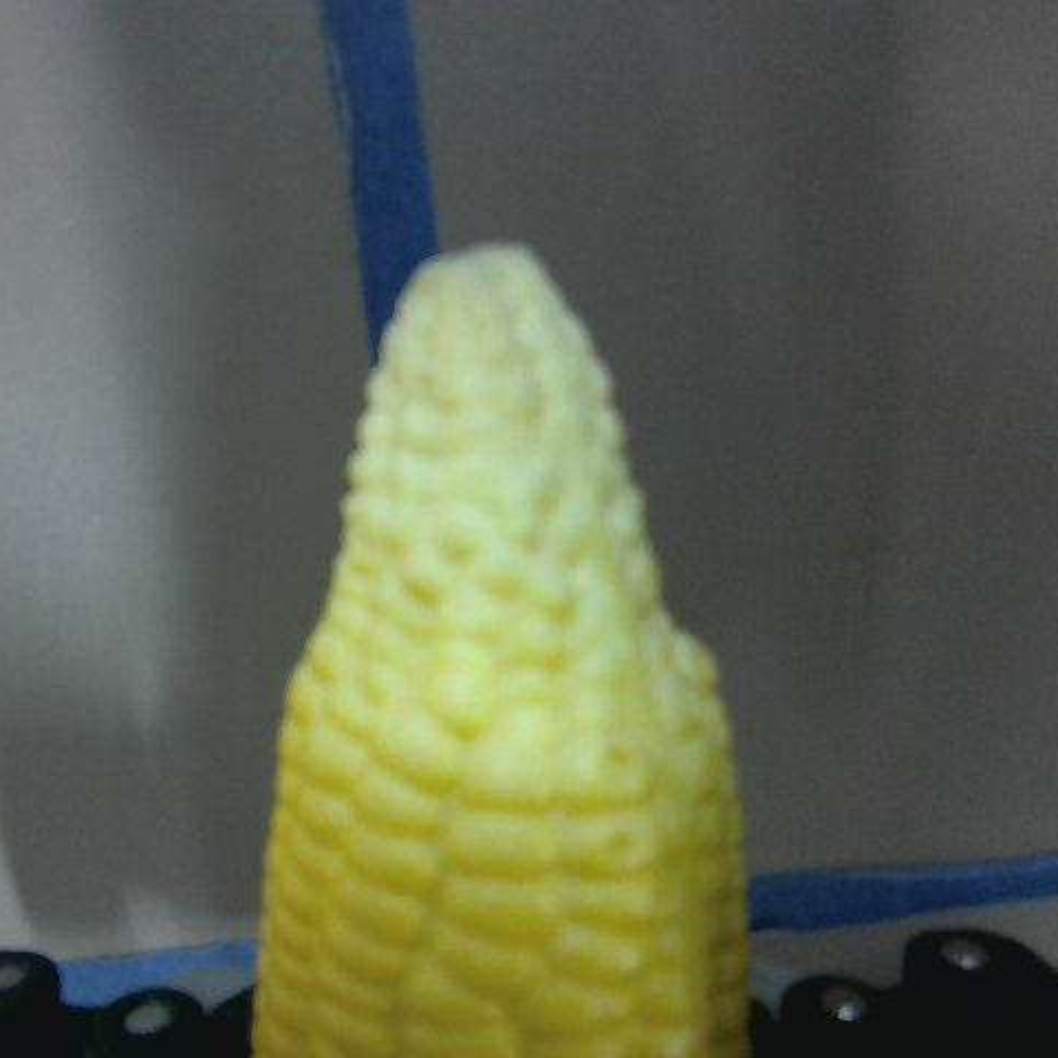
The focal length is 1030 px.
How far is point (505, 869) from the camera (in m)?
0.10
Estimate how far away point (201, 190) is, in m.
0.13
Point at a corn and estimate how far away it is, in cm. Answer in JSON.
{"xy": [508, 869], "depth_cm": 9.5}
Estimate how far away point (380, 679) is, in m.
0.10
